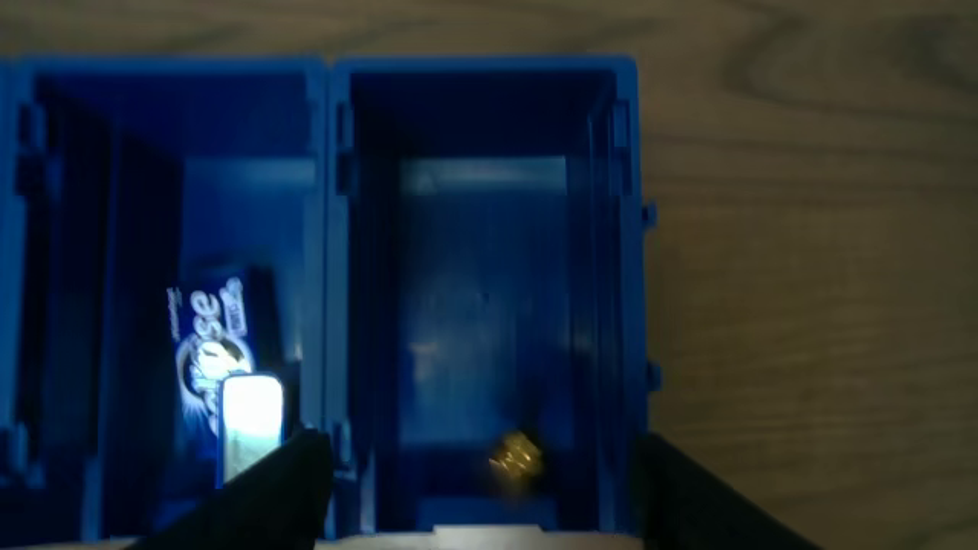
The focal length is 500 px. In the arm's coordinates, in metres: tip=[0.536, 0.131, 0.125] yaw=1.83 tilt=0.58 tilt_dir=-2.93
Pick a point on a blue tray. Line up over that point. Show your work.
Blue tray: pixel (330, 229)
Where the gripper would land: (479, 368)
Error right in the image ≈ -0.050 m
Error up in the image ≈ 0.049 m
Image right, in the arm's axes = (cos(yaw), sin(yaw)) = (cos(1.83), sin(1.83)) = (-0.256, 0.967)
Image up, in the arm's axes = (-sin(yaw), cos(yaw)) = (-0.967, -0.256)
Move = error right × image right + error up × image up = -0.050 × (-0.256, 0.967) + 0.049 × (-0.967, -0.256) = (-0.035, -0.061) m
New position = tip + move = (0.536, 0.131) + (-0.035, -0.061) = (0.501, 0.070) m
Length of the move = √((-0.035)² + (-0.061)²) = 0.070 m
Lined up before moving (within 0.02 m)? 0.070 ≥ 0.02, so no
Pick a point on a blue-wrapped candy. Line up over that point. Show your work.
Blue-wrapped candy: pixel (214, 359)
Where the gripper would land: (479, 368)
Error right in the image ≈ -0.109 m
Error up in the image ≈ 0.003 m
Image right, in the arm's axes = (cos(yaw), sin(yaw)) = (cos(1.83), sin(1.83)) = (-0.256, 0.967)
Image up, in the arm's axes = (-sin(yaw), cos(yaw)) = (-0.967, -0.256)
Move = error right × image right + error up × image up = -0.109 × (-0.256, 0.967) + 0.003 × (-0.967, -0.256) = (0.025, -0.106) m
New position = tip + move = (0.536, 0.131) + (0.025, -0.106) = (0.561, 0.025) m
Length of the move = √(0.025² + (-0.106)²) = 0.109 m
Lined up before moving (within 0.02 m)? 0.109 ≥ 0.02, so no
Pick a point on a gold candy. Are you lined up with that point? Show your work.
Gold candy: pixel (514, 456)
Where the gripper would land: (479, 368)
Error right in the image ≈ 0.015 m
Error up in the image ≈ -0.036 m
Image right, in the arm's axes = (cos(yaw), sin(yaw)) = (cos(1.83), sin(1.83)) = (-0.256, 0.967)
Image up, in the arm's axes = (-sin(yaw), cos(yaw)) = (-0.967, -0.256)
Move = error right × image right + error up × image up = 0.015 × (-0.256, 0.967) + (-0.036) × (-0.967, -0.256) = (0.031, 0.024) m
New position = tip + move = (0.536, 0.131) + (0.031, 0.024) = (0.567, 0.155) m
Length of the move = √(0.031² + 0.024²) = 0.039 m
Lined up (within 0.02 m)? 0.039 ≥ 0.02, so no
